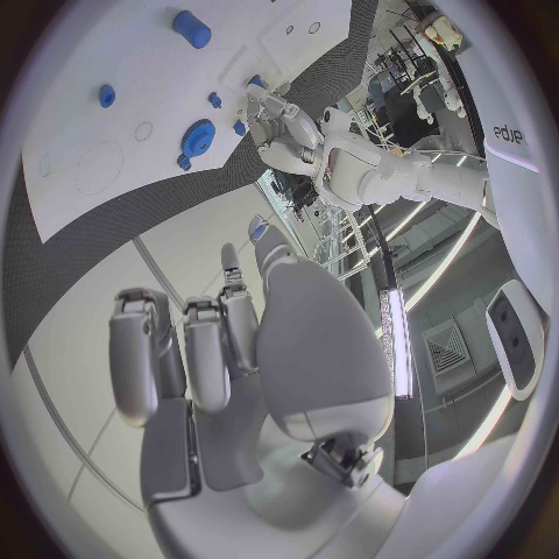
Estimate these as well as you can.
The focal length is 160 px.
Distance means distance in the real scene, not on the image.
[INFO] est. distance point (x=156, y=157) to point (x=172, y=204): 0.177 m.
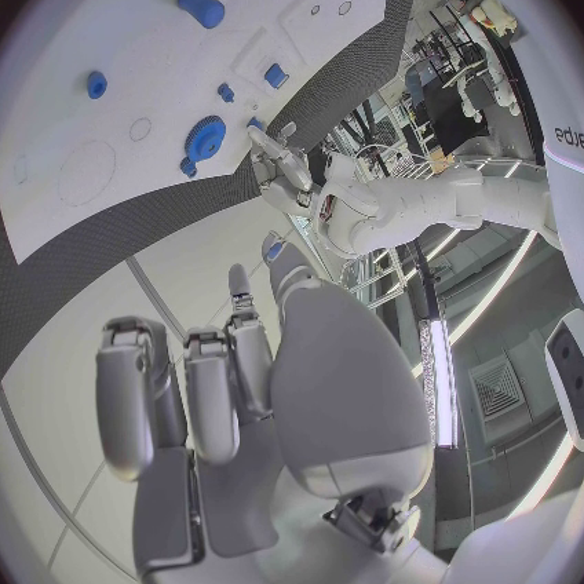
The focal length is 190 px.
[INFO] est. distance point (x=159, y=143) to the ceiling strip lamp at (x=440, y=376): 0.817 m.
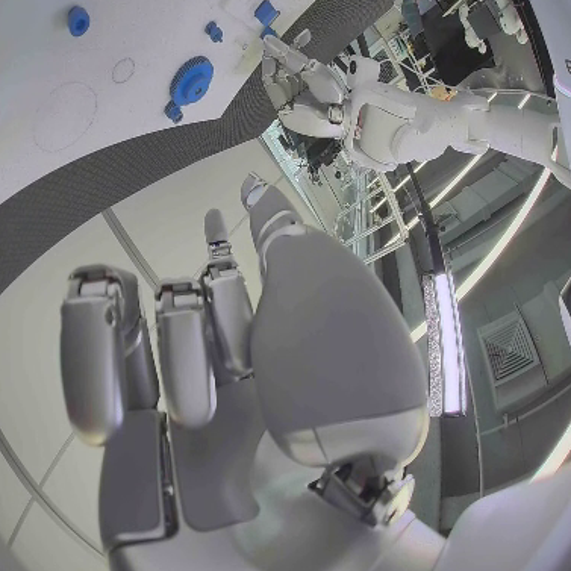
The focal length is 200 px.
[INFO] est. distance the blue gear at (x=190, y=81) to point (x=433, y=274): 0.773 m.
